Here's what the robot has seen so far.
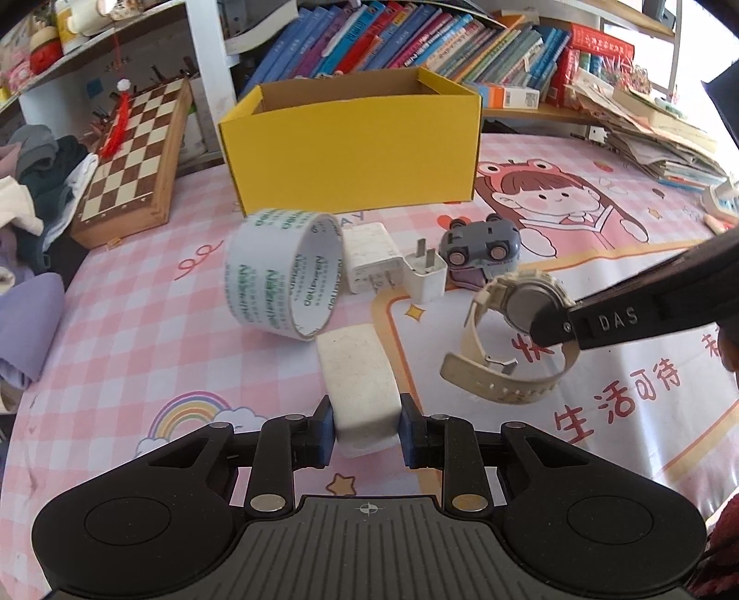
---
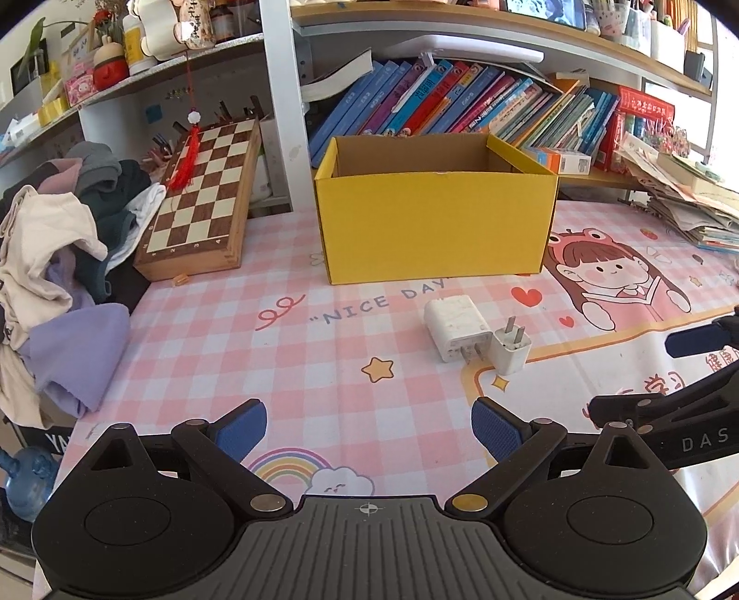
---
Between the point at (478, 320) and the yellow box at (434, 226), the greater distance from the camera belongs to the yellow box at (434, 226).
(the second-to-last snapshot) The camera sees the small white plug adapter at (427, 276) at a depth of 23 centimeters.
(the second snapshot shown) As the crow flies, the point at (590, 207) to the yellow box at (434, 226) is 41 centimeters.
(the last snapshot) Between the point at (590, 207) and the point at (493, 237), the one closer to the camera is the point at (493, 237).
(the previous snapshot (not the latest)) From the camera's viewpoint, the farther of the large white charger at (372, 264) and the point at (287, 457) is the large white charger at (372, 264).
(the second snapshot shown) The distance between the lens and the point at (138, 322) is 34 centimeters.
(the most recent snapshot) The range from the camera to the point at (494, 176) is 28 centimeters.
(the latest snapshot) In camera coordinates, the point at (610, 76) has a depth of 56 centimeters.
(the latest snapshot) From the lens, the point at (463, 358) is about 27 centimeters away.
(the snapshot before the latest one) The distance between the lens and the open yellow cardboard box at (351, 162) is 29 centimeters.
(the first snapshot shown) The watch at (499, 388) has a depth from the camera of 16 centimeters.
